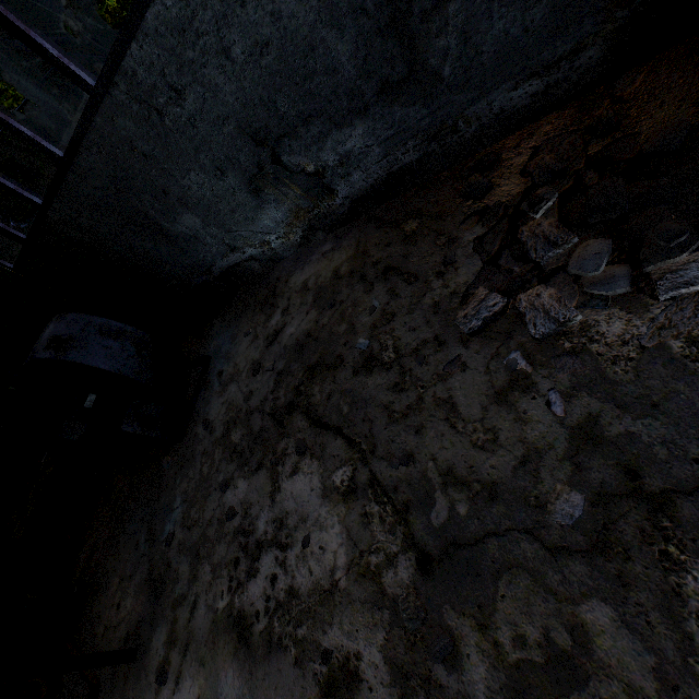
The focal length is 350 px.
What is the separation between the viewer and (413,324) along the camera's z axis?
3.07m

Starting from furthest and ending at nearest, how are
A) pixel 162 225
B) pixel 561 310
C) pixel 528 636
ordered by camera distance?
pixel 162 225 > pixel 561 310 > pixel 528 636

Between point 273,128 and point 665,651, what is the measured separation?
454 centimetres

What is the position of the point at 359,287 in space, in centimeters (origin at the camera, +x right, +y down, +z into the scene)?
(11, -67, 381)

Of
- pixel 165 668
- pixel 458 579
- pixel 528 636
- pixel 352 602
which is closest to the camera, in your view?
pixel 528 636

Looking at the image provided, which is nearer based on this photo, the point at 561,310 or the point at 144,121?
the point at 561,310

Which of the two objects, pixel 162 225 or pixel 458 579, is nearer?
pixel 458 579

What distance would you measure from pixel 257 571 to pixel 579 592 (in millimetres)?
2485

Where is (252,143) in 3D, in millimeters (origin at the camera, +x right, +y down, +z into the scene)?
(-1025, -2184, 3707)

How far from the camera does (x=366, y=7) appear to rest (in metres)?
2.59

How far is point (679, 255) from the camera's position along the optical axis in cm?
187

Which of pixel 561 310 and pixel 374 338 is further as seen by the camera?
pixel 374 338

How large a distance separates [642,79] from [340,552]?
4186mm

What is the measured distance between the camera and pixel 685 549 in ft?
4.96

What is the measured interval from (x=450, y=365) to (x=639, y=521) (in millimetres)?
1357

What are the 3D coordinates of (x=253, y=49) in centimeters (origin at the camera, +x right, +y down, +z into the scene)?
(-80, -252, 294)

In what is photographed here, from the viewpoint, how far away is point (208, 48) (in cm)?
298

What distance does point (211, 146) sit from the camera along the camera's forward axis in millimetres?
3811

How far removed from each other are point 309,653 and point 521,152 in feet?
14.1

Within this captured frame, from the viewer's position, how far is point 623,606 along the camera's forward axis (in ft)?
5.12

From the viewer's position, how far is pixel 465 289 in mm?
2848

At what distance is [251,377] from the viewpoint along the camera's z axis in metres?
4.51

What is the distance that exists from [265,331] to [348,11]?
334 cm
